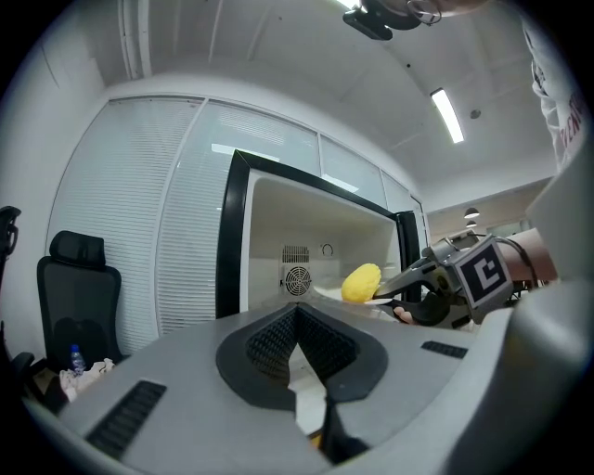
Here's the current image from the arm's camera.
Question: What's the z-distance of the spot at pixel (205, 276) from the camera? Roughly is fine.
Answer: roughly 631 mm

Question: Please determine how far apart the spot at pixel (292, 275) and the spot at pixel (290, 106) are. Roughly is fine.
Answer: roughly 1642 mm

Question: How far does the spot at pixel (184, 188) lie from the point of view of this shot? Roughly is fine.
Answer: roughly 632 mm

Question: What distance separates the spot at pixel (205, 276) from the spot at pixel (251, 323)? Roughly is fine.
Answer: roughly 729 mm

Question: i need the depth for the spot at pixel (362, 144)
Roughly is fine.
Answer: roughly 1631 mm

